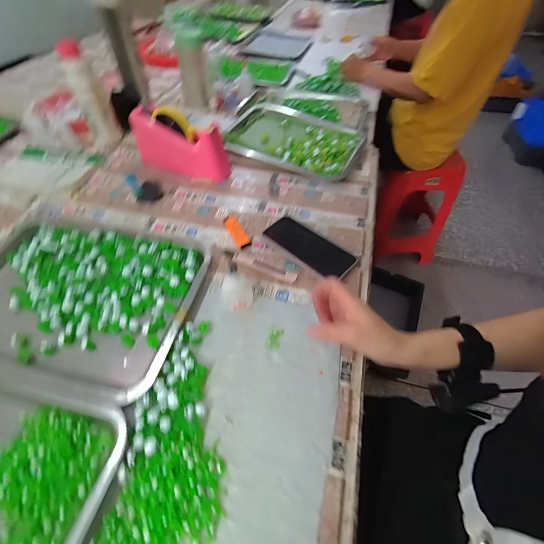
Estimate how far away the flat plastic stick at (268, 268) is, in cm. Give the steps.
Opposite edges: (233, 255), (296, 280)
Physical span across the view: about 10.9 cm
Span in pixels = sqrt((296 - 233)^2 + (280 - 255)^2) = 68 px
Focal length: about 300 px
Distance from the camera = focal length * physical span / span in pixels = 300 * 10.9 / 68 = 48.1 cm
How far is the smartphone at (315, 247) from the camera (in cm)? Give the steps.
Opposite edges: (270, 225), (349, 272)
Physical span across the view: about 15.6 cm
Span in pixels = sqrt((349 - 270)^2 + (272 - 225)^2) = 92 px
Distance from the camera = focal length * physical span / span in pixels = 300 * 15.6 / 92 = 50.9 cm
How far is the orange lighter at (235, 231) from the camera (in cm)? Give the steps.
Opposite edges: (227, 216), (247, 246)
Physical span across the view: about 6.4 cm
Span in pixels = sqrt((247 - 227)^2 + (246 - 216)^2) = 36 px
Distance from the camera = focal length * physical span / span in pixels = 300 * 6.4 / 36 = 53.3 cm
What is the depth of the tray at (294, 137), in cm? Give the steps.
Opposite edges: (235, 123), (356, 162)
Physical span across the view: about 29.7 cm
Span in pixels = sqrt((356 - 235)^2 + (162 - 123)^2) = 127 px
Distance from the camera = focal length * physical span / span in pixels = 300 * 29.7 / 127 = 70.2 cm
